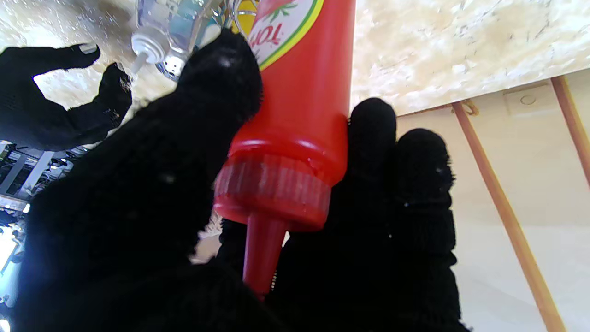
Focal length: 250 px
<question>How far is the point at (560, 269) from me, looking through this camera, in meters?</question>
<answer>I'd say 0.215 meters.</answer>
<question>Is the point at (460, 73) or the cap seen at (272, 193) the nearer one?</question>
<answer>Going with the cap seen at (272, 193).</answer>
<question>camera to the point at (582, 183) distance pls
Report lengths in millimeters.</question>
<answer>234 millimeters from the camera.</answer>
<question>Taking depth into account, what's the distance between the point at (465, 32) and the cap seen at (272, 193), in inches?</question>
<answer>I get 10.9 inches.</answer>
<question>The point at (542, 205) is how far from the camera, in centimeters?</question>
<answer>Its depth is about 24.3 centimeters.</answer>
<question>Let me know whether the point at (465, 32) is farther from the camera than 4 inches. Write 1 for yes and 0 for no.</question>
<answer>1</answer>
